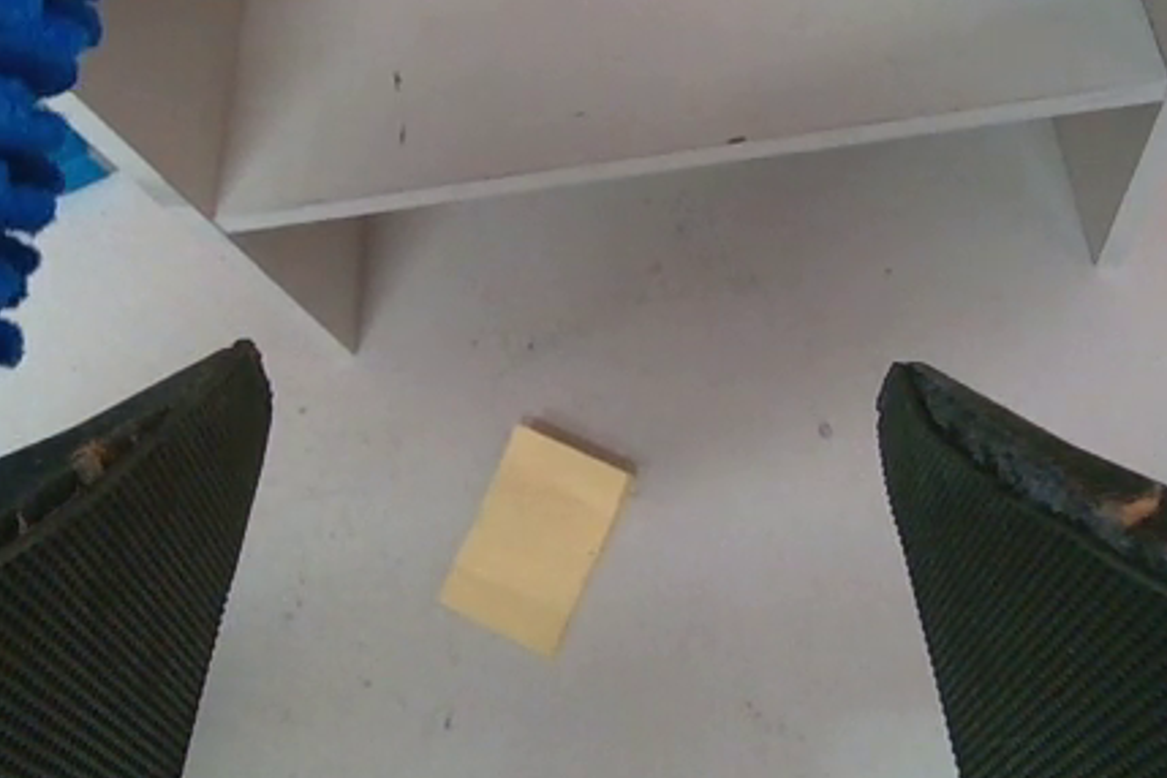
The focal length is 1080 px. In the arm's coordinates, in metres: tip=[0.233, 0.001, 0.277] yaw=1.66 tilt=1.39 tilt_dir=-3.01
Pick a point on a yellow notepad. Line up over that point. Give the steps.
Yellow notepad: at (553, 499)
Where the gripper would land: (758, 668)
Gap right in the picture: about -0.075 m
Gap up in the picture: about 0.063 m
Picture right, in the arm's axes = (cos(yaw), sin(yaw)) = (cos(1.66), sin(1.66)) = (-0.089, 0.996)
Picture up, in the arm's axes = (-sin(yaw), cos(yaw)) = (-0.996, -0.089)
Move = gap right * picture right + gap up * picture up = -0.075 * (-0.089, 0.996) + 0.063 * (-0.996, -0.089) = (-0.056, -0.080) m
Goal = tip + move = (0.233, 0.001) + (-0.056, -0.080) = (0.177, -0.079) m
Distance to move = sqrt((-0.056)^2 + (-0.080)^2) = 0.098 m
Lined up already (within 0.02 m)? 0.098 >= 0.02, so no
